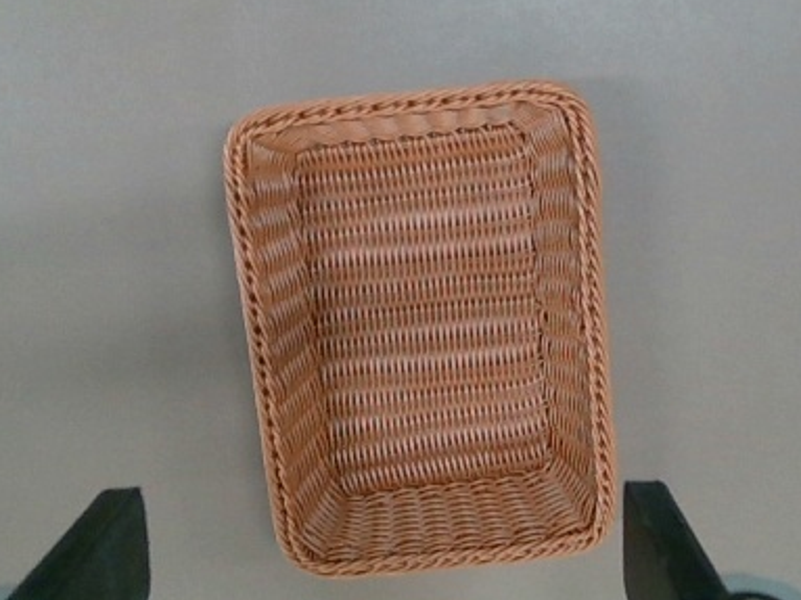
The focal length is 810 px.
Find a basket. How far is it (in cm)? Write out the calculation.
Location: (415, 231)
Edges: (403, 94), (450, 565)
Size in the image = sqrt((450 - 403)^2 + (565 - 94)^2) = 473 px
Real size: about 32.5 cm
Distance from the camera = focal length * real size / size in the image = 810 * 32.5 / 473 = 55.7 cm
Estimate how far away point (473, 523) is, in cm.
58.3
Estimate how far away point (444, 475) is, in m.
0.629
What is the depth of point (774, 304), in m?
0.608
